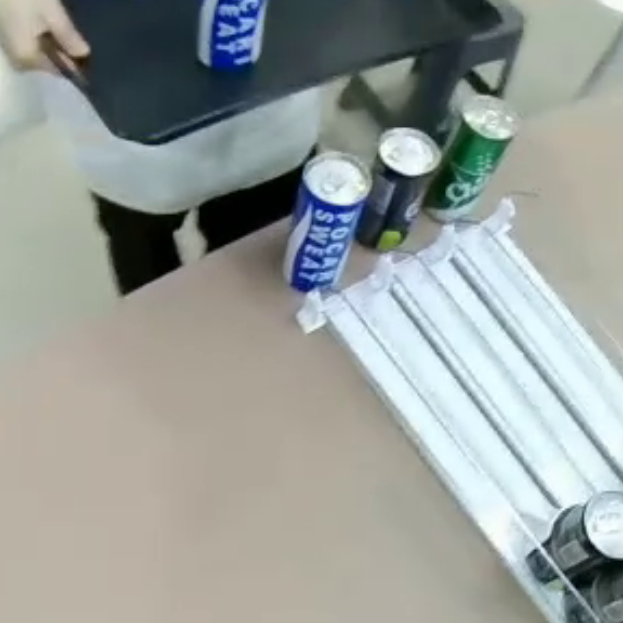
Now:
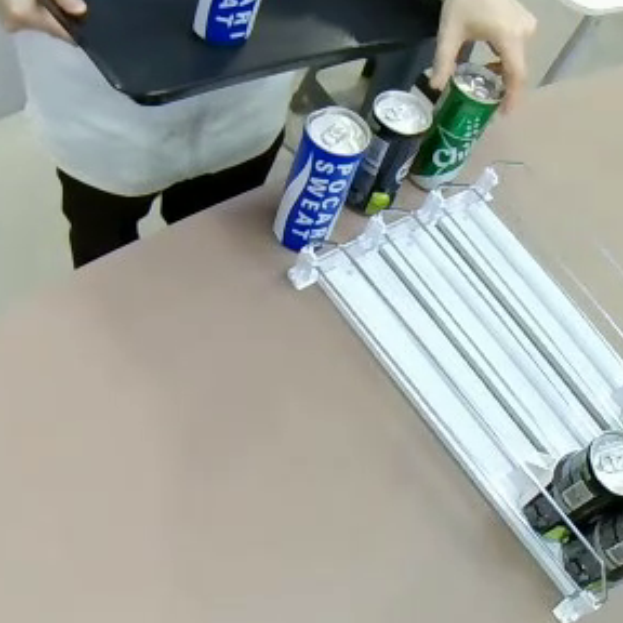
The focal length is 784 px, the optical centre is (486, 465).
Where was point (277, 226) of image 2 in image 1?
[286, 269]
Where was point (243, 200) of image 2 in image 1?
[257, 239]
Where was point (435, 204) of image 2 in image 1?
[449, 239]
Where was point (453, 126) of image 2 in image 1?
[465, 161]
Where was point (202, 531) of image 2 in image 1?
[205, 580]
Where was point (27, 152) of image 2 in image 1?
[65, 162]
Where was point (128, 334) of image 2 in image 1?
[137, 383]
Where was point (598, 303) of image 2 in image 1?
[617, 338]
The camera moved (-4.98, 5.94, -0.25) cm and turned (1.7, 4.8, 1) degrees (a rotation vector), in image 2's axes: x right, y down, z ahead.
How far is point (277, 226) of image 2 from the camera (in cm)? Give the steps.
Match in image 1: (286, 269)
Lens distortion: too large to triangulate
Estimated depth ≈ 64.2 cm
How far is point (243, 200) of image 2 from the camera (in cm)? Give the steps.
Match in image 1: (257, 239)
Lens distortion: too large to triangulate
Estimated depth ≈ 65.4 cm
